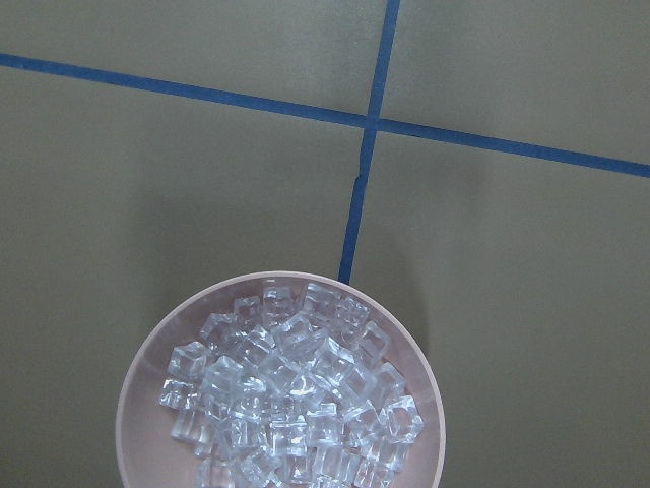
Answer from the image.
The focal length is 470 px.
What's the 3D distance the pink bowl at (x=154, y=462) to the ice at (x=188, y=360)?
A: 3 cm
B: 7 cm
B
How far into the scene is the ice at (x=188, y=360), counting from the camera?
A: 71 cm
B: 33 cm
B
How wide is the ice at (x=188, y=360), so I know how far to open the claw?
2 cm
